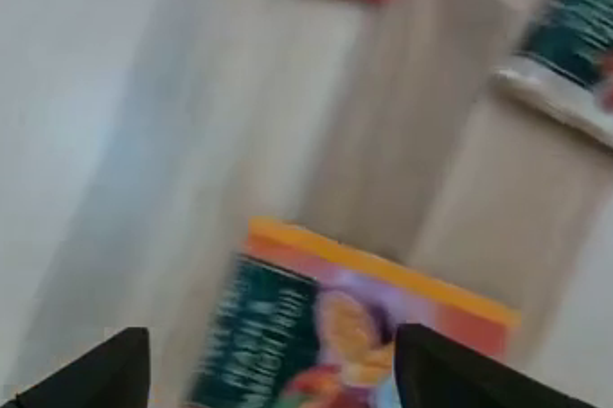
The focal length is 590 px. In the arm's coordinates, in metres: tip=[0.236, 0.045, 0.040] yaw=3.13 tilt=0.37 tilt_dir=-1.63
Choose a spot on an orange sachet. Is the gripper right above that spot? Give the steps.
Orange sachet: pixel (342, 367)
Where the gripper would land: (257, 327)
Gap right in the image ≈ 0.023 m
Gap up in the image ≈ -0.011 m
Image right, in the arm's axes = (cos(yaw), sin(yaw)) = (cos(3.13), sin(3.13)) = (-1.000, 0.012)
Image up, in the arm's axes = (-sin(yaw), cos(yaw)) = (-0.012, -1.000)
Move = gap right × image right + gap up × image up = 0.023 × (-1.000, 0.012) + (-0.011) × (-0.012, -1.000) = (-0.023, 0.011) m
New position = tip + move = (0.236, 0.045) + (-0.023, 0.011) = (0.213, 0.056) m
Length of the move = √((-0.023)² + 0.011²) = 0.025 m
Lined up (within 0.02 m)? 0.025 ≥ 0.02, so no
